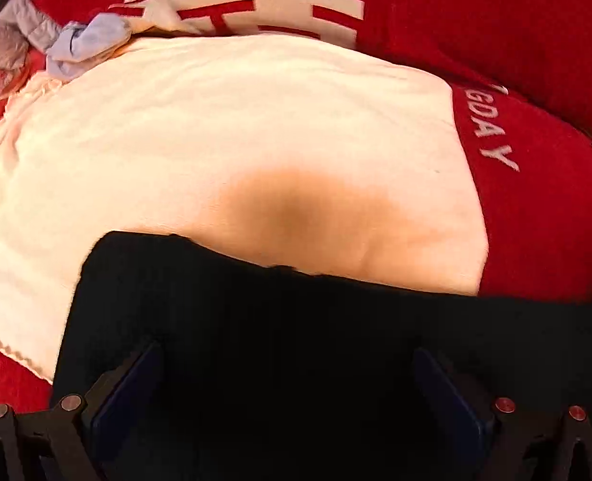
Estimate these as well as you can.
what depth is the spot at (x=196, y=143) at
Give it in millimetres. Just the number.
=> 197
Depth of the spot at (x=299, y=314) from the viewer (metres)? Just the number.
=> 0.112
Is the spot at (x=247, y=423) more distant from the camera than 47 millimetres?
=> Yes.
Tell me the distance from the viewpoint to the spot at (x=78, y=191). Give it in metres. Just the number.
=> 0.180
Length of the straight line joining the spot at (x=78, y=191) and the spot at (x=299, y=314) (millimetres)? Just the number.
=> 192
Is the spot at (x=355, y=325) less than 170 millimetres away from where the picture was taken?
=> Yes.
